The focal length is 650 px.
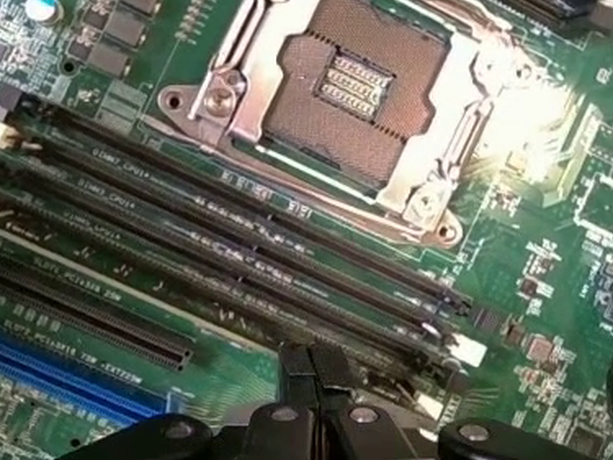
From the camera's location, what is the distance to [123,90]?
186 millimetres

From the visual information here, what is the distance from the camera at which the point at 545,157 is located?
0.687 ft

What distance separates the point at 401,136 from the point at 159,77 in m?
0.076

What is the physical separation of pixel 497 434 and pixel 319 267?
99 mm

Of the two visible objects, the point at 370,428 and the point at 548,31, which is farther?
the point at 548,31

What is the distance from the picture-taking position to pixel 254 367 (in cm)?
20.3

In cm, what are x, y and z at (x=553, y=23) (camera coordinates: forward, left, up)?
(20.1, -7.7, 6.4)

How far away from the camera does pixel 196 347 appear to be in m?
0.200

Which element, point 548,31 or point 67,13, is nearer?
point 67,13

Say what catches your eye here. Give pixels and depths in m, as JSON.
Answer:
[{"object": "motherboard", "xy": [558, 205], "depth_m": 0.212}, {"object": "empty processor socket", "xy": [337, 97], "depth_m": 0.196}]

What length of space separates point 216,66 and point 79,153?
0.158 ft

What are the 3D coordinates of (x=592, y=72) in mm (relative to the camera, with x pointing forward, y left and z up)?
(209, -92, 51)

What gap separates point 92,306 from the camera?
183 millimetres

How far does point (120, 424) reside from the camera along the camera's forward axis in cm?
19.1

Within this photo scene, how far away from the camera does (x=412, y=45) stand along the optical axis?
196 millimetres

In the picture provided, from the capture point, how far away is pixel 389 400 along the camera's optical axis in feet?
0.614
